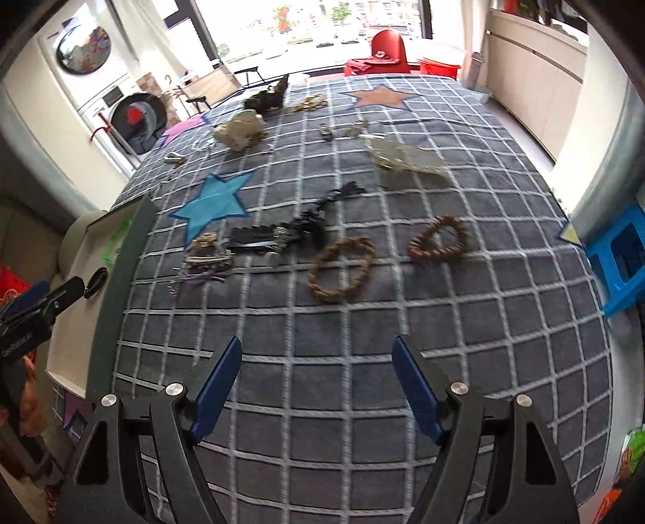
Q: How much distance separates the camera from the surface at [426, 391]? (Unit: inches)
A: 2.8
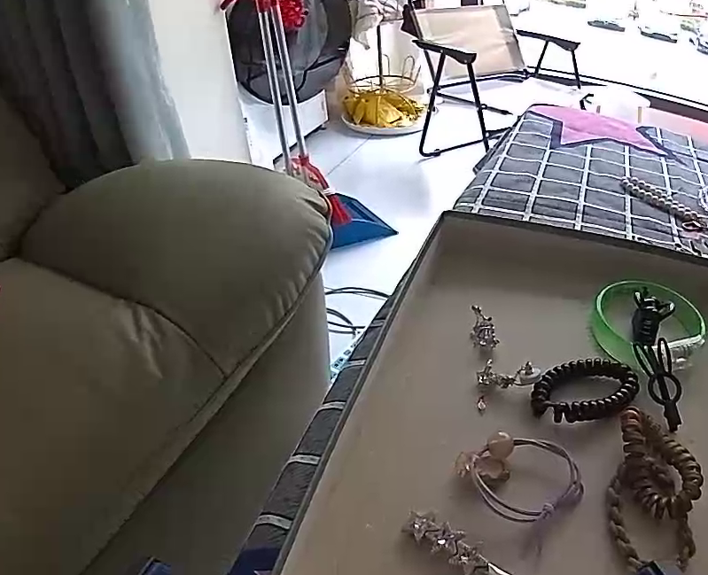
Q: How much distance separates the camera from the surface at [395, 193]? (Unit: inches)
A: 65.3
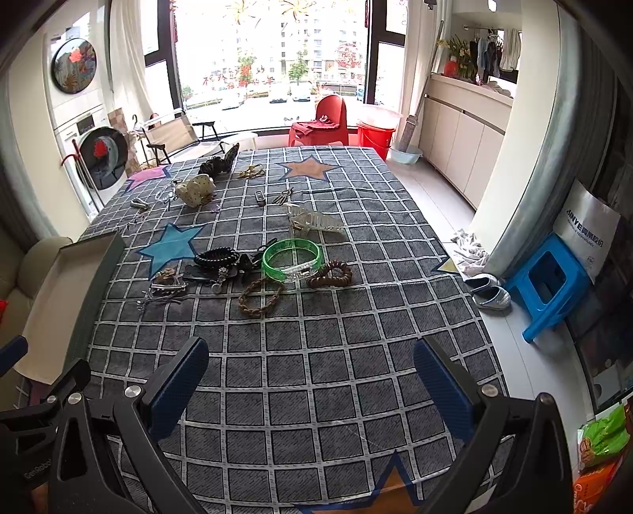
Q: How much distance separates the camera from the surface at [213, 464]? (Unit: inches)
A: 6.2
